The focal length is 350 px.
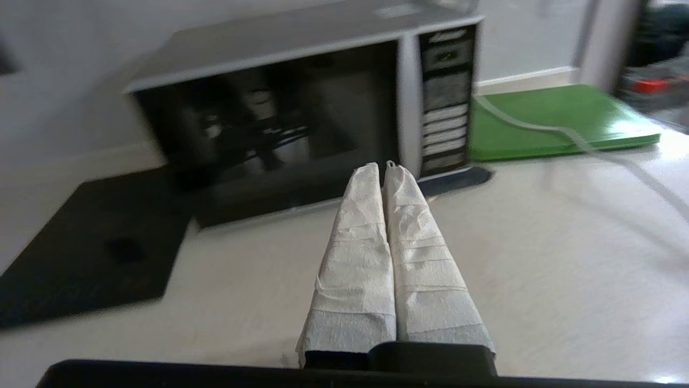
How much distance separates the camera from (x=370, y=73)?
0.488 m

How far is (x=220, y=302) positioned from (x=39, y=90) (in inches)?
28.02

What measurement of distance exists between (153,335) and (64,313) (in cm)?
17.6

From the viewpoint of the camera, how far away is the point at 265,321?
0.452m

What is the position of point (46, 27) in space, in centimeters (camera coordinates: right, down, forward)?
(-62.7, -35.2, 71.7)

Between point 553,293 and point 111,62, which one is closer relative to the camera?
point 553,293

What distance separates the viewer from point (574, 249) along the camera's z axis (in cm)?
47.6

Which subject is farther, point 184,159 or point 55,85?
point 55,85

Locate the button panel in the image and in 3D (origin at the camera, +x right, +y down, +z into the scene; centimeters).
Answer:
[444,102], at (15.3, -14.4, 52.9)

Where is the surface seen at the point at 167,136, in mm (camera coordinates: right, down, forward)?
(-249, -83, 481)

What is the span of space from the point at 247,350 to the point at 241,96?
13.00 inches

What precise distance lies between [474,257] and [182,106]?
45.4 cm

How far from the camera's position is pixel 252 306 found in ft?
1.554

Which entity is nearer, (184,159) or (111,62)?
(184,159)

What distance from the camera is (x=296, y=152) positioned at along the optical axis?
534 millimetres

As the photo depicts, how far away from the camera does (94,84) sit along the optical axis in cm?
79.0

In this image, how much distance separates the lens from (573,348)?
0.375m

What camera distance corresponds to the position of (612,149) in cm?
63.2
